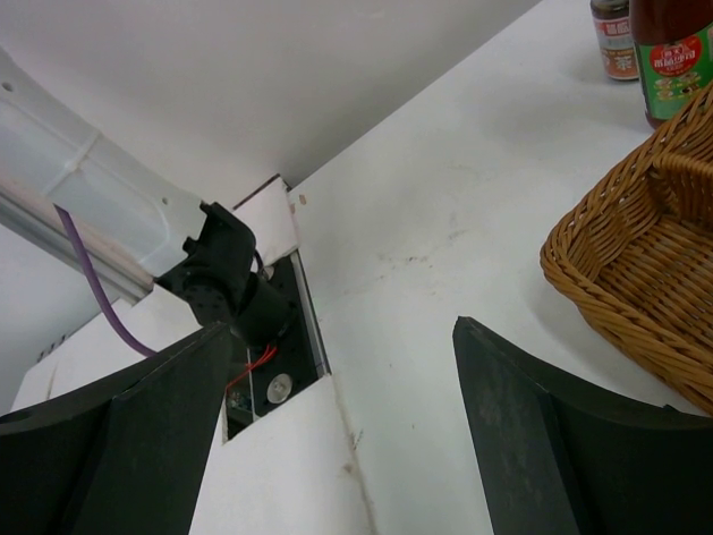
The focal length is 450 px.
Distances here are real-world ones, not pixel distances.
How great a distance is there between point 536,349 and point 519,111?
284mm

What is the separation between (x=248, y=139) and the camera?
660 millimetres

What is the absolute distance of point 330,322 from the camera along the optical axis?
44.1 centimetres

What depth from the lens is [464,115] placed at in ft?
1.736

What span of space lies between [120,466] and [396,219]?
0.420 m

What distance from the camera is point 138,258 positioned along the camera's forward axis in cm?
36.5

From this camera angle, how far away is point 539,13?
1.880ft

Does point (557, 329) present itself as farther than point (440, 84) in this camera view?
No

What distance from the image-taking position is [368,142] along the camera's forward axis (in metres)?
0.616

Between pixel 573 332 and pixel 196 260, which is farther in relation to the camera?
pixel 196 260

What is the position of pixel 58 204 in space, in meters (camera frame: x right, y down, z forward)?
(-0.220, -0.046, 0.326)

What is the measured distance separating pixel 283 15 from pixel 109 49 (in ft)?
0.718

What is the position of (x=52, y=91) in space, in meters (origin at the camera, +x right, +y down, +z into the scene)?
(-0.383, -0.222, 0.558)

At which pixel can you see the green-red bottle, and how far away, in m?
(673, 57), 0.306 m

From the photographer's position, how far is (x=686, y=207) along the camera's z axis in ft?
0.918

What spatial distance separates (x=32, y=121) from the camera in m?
0.293

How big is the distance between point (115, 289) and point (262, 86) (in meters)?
0.387

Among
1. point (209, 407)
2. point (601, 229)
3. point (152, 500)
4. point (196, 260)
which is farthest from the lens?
point (196, 260)
